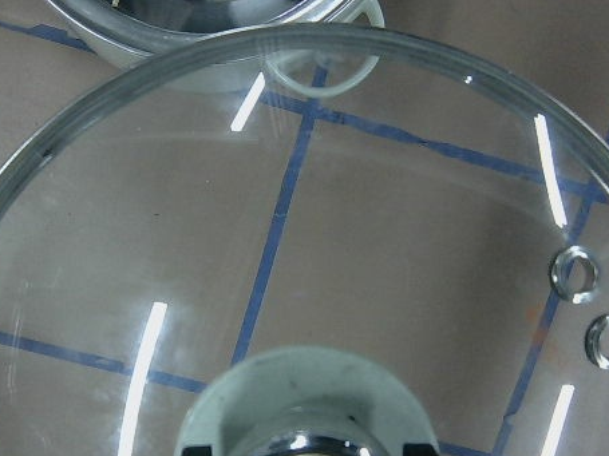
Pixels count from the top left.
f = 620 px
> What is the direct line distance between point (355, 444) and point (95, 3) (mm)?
The distance is about 297 mm.
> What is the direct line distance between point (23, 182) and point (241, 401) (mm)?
The distance is about 100 mm.
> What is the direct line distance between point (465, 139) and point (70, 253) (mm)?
The distance is about 297 mm.
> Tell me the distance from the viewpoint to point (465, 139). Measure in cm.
Close to 47.5 cm.
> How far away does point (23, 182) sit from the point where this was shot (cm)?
I'd say 19.2 cm.
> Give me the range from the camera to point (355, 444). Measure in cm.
I'd estimate 13.8 cm.
